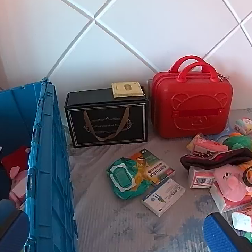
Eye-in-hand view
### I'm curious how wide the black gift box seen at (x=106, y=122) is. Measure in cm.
28

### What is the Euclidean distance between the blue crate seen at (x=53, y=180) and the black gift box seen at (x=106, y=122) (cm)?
43

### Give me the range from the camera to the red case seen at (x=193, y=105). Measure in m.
0.69

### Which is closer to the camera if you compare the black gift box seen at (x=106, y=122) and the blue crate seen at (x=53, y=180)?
blue crate

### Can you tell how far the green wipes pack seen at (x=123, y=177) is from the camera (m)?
0.64

